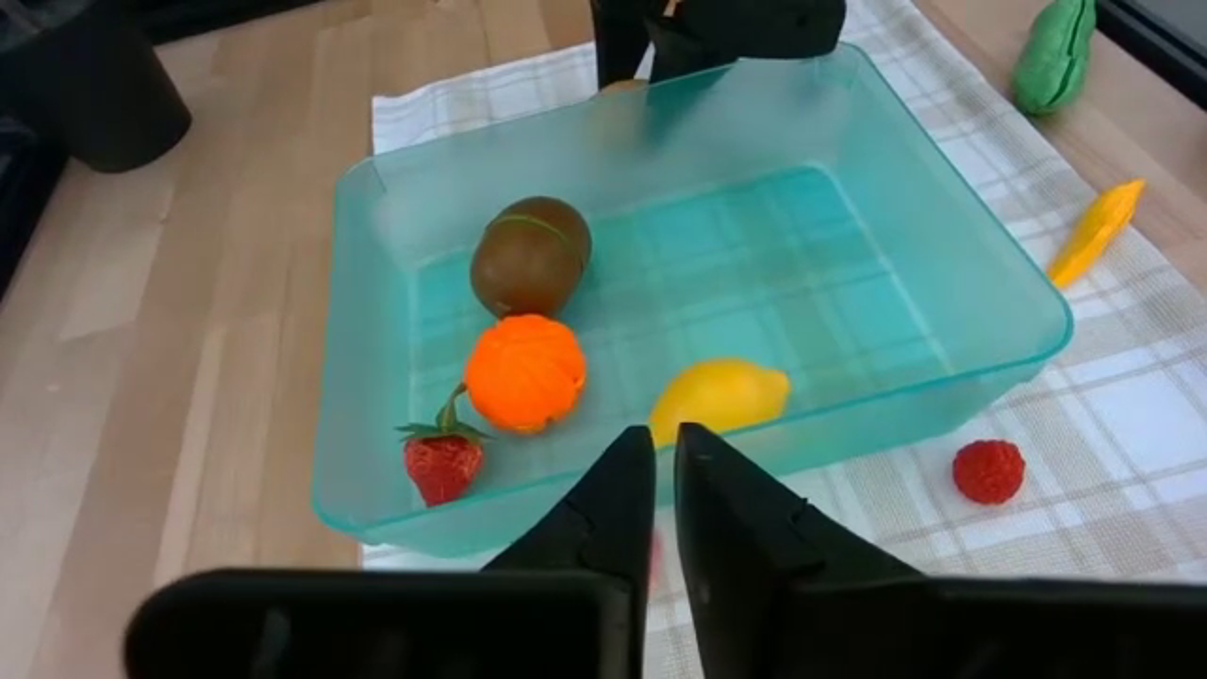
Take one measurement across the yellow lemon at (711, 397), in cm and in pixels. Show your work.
Real size ≈ 5.3 cm
Edges: (652, 411), (788, 380)
Size in pixels = √((788 - 652)² + (411 - 380)²) = 139 px
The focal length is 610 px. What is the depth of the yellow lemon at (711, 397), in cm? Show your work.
Depth = focal length · real size / size in pixels = 610 · 5.3 / 139 = 23.3 cm
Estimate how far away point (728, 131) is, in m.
0.32
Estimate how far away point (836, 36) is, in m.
0.27
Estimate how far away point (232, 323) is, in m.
0.34
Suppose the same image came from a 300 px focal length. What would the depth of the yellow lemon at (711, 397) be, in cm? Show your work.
Depth = focal length · real size / size in pixels = 300 · 5.3 / 139 = 11.4 cm
